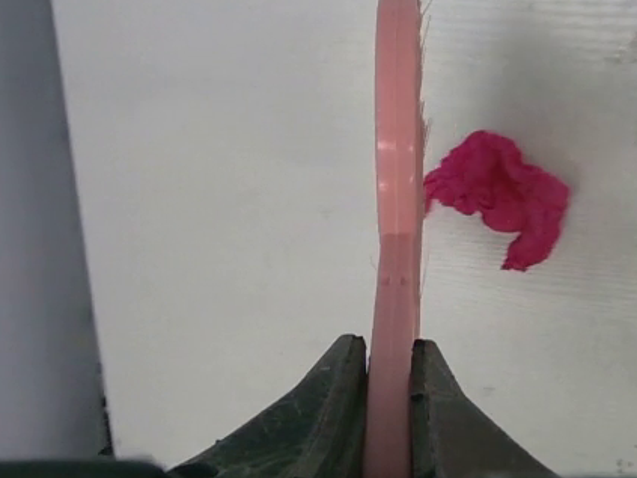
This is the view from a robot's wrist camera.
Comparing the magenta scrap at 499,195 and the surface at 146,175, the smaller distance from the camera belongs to the magenta scrap at 499,195.
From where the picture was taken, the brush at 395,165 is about 6.1 inches away.
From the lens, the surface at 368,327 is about 15.2 inches away.
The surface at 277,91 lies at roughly 14.9 inches from the camera.
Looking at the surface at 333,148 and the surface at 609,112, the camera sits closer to the surface at 609,112.
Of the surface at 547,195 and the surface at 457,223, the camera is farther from the surface at 457,223.
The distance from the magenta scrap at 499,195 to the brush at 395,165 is 7.0 inches.
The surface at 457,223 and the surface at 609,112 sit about 3.7 inches from each other.
